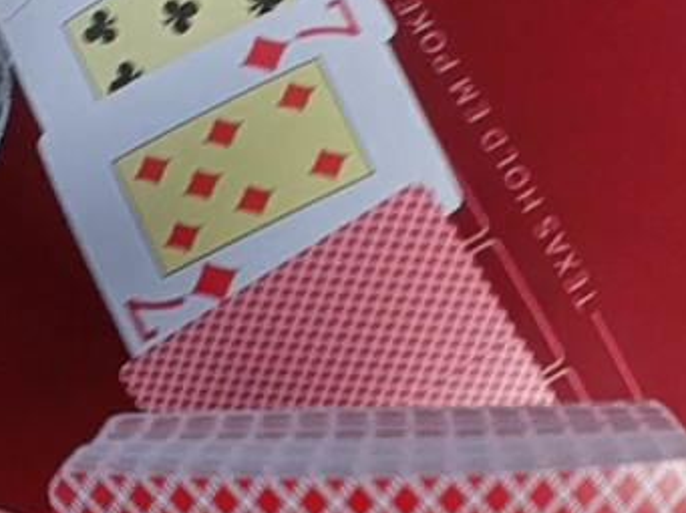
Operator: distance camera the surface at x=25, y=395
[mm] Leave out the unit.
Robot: 162
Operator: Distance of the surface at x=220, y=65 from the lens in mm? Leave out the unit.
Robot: 159
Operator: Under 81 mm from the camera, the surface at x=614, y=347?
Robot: No
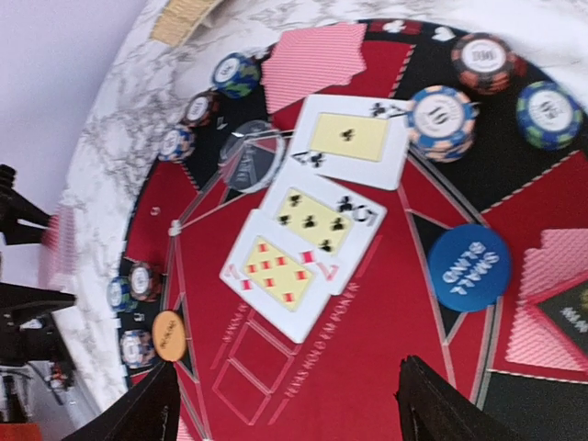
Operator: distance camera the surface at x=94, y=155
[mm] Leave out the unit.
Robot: 472
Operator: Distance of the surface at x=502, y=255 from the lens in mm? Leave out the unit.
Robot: 144
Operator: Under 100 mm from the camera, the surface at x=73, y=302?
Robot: No
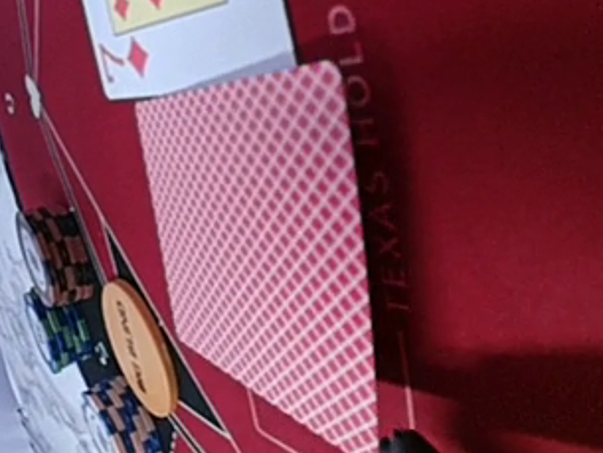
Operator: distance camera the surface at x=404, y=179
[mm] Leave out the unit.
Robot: 98
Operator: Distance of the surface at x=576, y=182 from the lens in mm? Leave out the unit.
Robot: 75
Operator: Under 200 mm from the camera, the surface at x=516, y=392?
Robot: Yes
